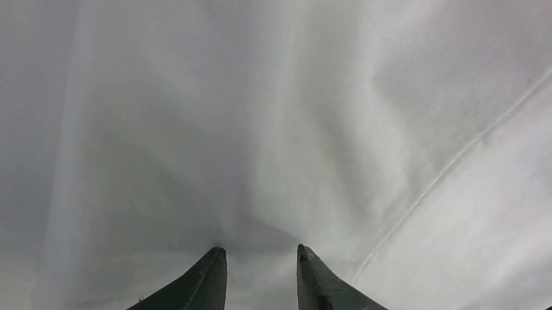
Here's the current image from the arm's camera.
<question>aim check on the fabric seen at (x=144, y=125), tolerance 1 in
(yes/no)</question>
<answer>no</answer>
